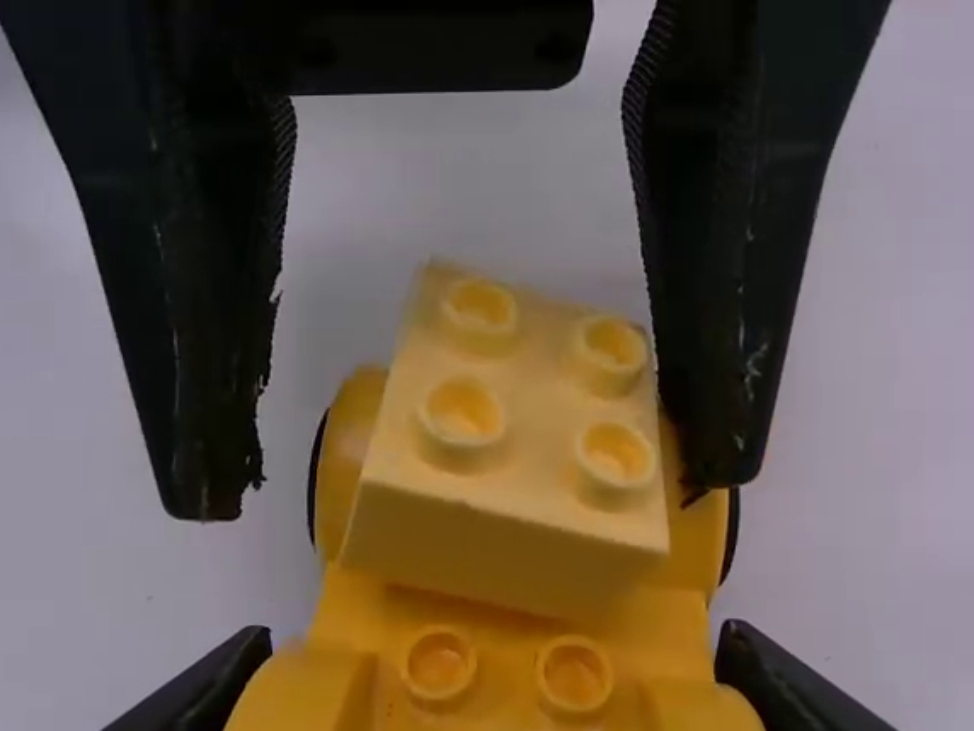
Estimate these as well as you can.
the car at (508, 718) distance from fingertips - 0.02 m.
